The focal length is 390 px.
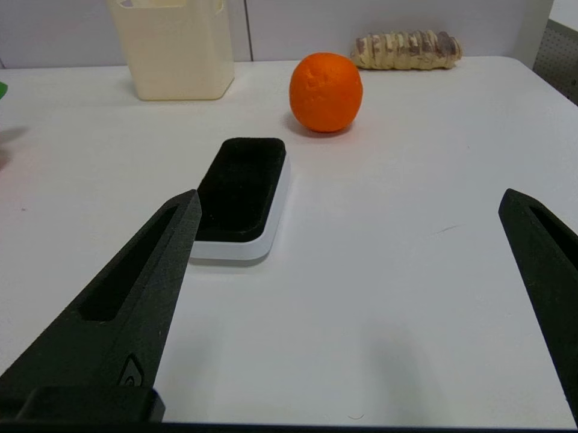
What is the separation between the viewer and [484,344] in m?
0.201

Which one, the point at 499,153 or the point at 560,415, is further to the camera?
the point at 499,153

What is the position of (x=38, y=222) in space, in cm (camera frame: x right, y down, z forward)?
(-19.8, 0.5, 32.1)

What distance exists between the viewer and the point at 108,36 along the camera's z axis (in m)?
0.615

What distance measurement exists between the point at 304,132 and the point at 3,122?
1.191 ft

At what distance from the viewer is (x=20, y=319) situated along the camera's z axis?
0.244 metres

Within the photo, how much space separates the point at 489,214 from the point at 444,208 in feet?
0.108

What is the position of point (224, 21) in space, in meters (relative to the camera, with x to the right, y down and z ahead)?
(-0.081, -0.245, 0.496)

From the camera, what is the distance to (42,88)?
1.877 feet

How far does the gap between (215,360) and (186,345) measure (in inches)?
0.79

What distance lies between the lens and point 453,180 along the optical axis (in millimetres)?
321

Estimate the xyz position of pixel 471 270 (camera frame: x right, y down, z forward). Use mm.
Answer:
(117, 35, 242)

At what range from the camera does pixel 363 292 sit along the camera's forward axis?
236 mm

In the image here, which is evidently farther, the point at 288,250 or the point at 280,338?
the point at 288,250

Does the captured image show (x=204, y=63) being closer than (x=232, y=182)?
No

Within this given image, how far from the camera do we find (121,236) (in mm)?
299

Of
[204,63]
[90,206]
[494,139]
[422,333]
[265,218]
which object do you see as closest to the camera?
[422,333]

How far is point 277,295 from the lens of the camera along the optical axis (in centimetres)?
24.1

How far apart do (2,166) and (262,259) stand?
30.3 cm

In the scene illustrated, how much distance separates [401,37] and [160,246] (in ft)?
1.774

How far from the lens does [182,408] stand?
19.1cm

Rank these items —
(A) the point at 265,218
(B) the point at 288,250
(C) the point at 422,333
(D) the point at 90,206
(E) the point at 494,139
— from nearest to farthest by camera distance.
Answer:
(C) the point at 422,333
(A) the point at 265,218
(B) the point at 288,250
(D) the point at 90,206
(E) the point at 494,139

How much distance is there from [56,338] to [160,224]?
3.8 cm
